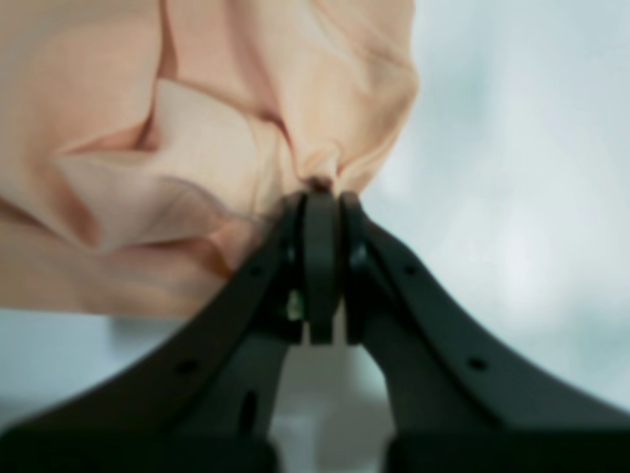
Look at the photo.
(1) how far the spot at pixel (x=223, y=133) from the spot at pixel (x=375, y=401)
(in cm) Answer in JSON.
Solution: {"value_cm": 11.7}
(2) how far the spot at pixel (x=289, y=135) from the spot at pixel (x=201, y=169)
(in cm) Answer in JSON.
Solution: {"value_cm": 2.9}
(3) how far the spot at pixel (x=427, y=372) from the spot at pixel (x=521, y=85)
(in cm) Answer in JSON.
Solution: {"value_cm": 13.3}
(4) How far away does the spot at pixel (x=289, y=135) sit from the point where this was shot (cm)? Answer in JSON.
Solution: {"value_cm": 11.5}
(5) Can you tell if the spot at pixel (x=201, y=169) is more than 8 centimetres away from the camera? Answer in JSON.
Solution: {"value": true}
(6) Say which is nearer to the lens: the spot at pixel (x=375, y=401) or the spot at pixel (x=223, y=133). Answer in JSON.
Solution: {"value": "spot at pixel (x=223, y=133)"}
